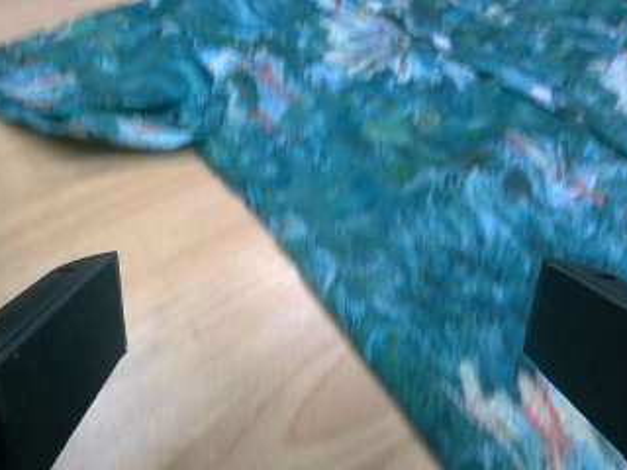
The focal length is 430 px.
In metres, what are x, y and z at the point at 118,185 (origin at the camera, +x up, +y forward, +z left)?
(0.022, 0.177, 0.084)

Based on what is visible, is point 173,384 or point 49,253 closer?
point 173,384

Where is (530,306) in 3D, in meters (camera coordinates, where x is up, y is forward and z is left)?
(-0.027, 0.165, -0.080)

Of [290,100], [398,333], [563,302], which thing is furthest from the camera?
[290,100]

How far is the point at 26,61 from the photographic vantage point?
0.230 metres

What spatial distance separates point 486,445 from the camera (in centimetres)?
12.8

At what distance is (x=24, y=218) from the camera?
0.159 meters

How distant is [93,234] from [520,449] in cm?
16.2

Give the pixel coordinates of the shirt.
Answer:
(475, 224)

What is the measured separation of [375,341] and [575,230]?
0.115m

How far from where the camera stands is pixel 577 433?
0.443 feet

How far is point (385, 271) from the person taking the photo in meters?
0.165

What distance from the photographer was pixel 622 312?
75mm

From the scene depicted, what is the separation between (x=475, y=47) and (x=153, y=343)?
0.968 feet

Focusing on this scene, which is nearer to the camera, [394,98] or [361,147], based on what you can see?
[361,147]

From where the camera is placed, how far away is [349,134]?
8.52 inches

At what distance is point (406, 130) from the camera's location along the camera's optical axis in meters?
0.232

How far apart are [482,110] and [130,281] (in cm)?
21.4
